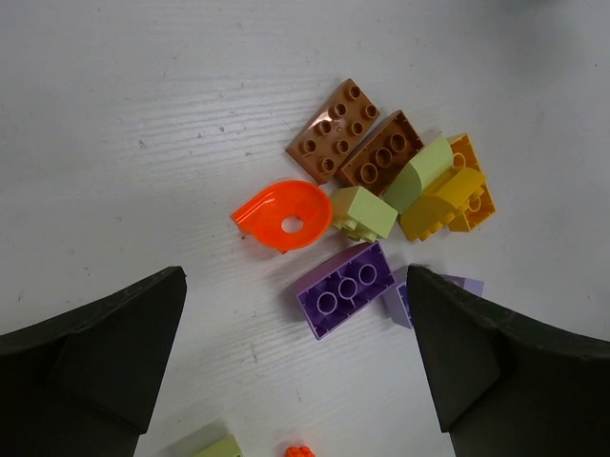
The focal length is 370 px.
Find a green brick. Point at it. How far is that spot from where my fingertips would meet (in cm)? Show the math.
Where the fingertips would meet: pixel (292, 274), depth: about 14.9 cm
Green brick: pixel (360, 213), depth: about 21.5 cm
Ahead = object depth - fingertip depth = 21.5 - 14.9 = 6.6 cm
Right of the fingertips: about 3.6 cm
Down from the fingertips: about -2.8 cm
Total distance = sqrt(ahead^2 + right^2 + down^2) = sqrt(6.6^2 + 3.6^2 + (-2.8)^2) = 8.0 cm
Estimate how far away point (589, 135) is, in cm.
36.3
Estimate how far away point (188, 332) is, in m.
0.205
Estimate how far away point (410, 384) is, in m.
0.273
